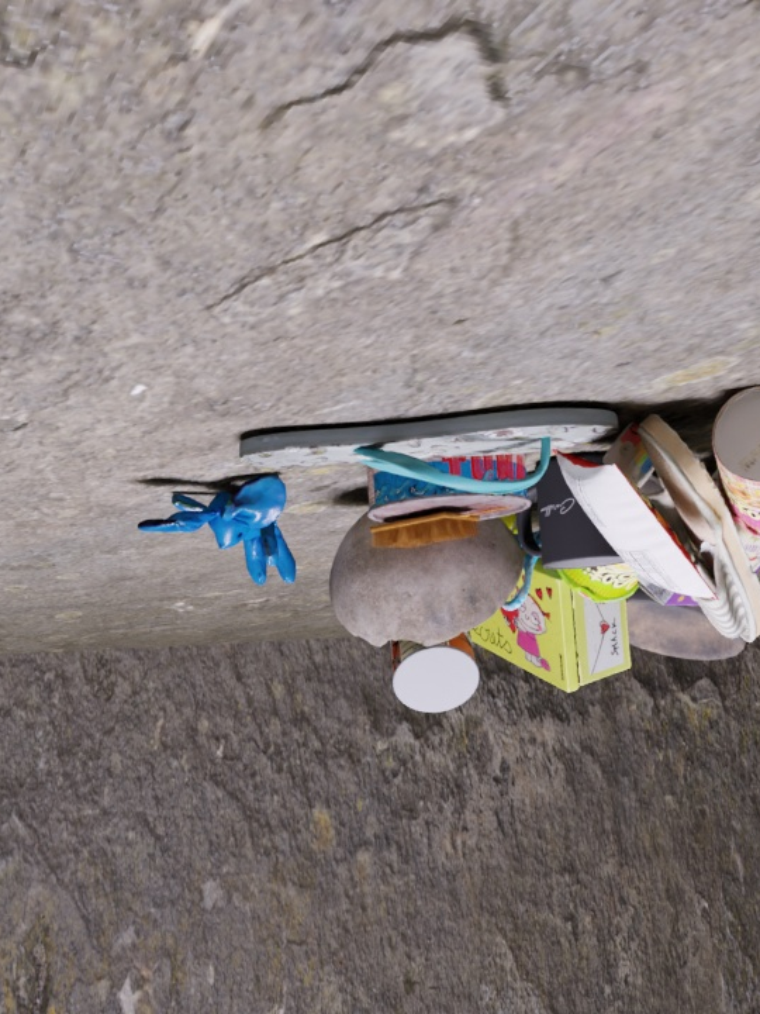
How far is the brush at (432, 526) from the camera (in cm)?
103.9
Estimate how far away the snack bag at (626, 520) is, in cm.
96.4
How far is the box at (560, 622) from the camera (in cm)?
133.4
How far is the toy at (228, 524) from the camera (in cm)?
109.2
